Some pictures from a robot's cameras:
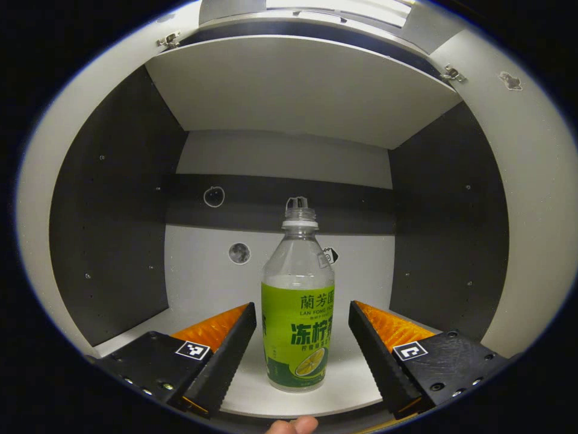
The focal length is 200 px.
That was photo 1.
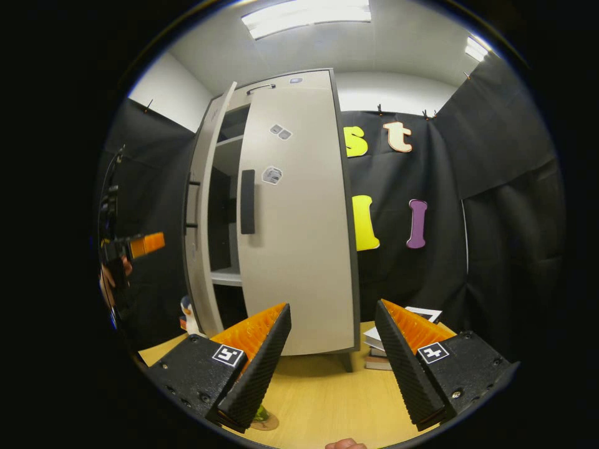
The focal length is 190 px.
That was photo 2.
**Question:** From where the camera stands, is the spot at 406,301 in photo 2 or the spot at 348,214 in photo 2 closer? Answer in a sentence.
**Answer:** Of the spot at 406,301 in photo 2 and the spot at 348,214 in photo 2, the camera is closer to the spot at 348,214 in photo 2.

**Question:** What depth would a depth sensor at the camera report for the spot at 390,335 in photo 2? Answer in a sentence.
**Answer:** Looking through the camera, the spot at 390,335 in photo 2 is about 9.0 centimetres away.

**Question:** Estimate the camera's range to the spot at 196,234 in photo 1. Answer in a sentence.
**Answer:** The spot at 196,234 in photo 1 has a depth from the camera of 31.7 centimetres.

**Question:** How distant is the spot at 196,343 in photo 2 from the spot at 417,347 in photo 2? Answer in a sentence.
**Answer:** The distance separating the spot at 417,347 in photo 2 and the spot at 196,343 in photo 2 is roughly 12.3 centimetres.

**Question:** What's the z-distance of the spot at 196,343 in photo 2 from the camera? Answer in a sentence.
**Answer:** The camera sees the spot at 196,343 in photo 2 at a depth of 6.8 centimetres.

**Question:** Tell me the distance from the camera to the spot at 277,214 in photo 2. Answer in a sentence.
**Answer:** Measured from the camera, the spot at 277,214 in photo 2 is 36.7 centimetres away.

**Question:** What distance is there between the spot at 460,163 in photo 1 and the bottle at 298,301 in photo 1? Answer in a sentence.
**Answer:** The segment joining the spot at 460,163 in photo 1 and the bottle at 298,301 in photo 1 has a length of 29.2 centimetres.

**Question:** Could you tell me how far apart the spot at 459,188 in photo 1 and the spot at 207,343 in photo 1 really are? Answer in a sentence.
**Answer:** The direct distance between the spot at 459,188 in photo 1 and the spot at 207,343 in photo 1 works out to 33.7 centimetres.

